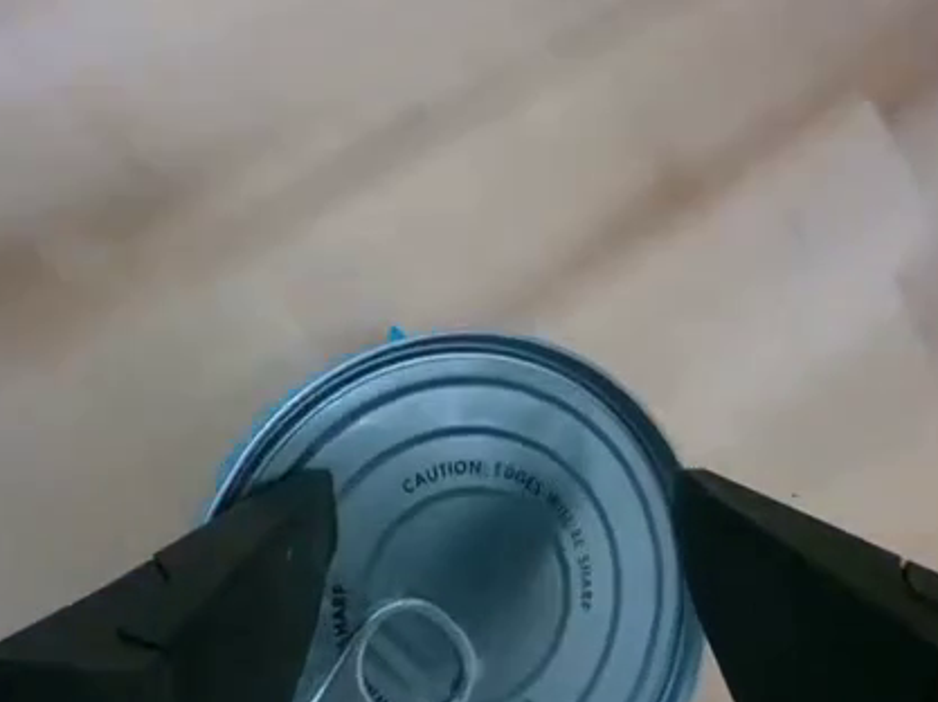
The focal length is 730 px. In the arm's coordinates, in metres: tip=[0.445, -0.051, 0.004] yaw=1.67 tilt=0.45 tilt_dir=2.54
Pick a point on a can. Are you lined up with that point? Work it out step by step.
Can: pixel (466, 529)
Spot straight below the gripper: (498, 493)
Error right in the picture ≈ -0.005 m
Error up in the picture ≈ -0.006 m
Picture right, in the arm's axes = (cos(yaw), sin(yaw)) = (cos(1.67), sin(1.67)) = (-0.099, 0.995)
Picture up, in the arm's axes = (-sin(yaw), cos(yaw)) = (-0.995, -0.099)
Move = error right × picture right + error up × picture up = -0.005 × (-0.099, 0.995) + (-0.006) × (-0.995, -0.099) = (0.006, -0.004) m
Goal = tip + move = (0.445, -0.051) + (0.006, -0.004) = (0.451, -0.055) m
Distance to move = √(0.006² + (-0.004)²) = 0.007 m
Lined up (within 0.02 m)? 0.007 < 0.02, so yes
